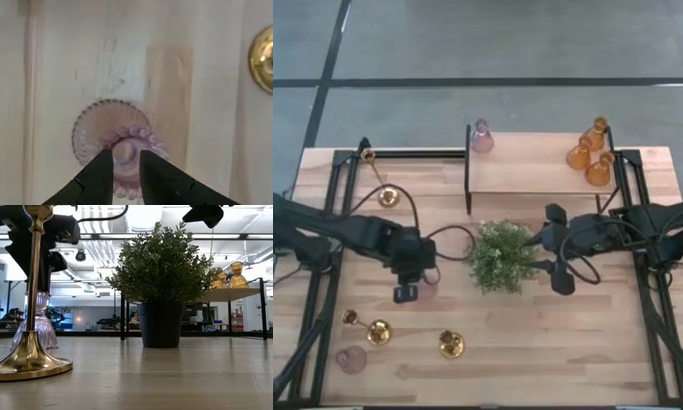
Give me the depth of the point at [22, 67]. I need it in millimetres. 190 millimeters.
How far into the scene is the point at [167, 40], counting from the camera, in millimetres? 218 millimeters.
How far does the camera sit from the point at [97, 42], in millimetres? 204 millimeters.
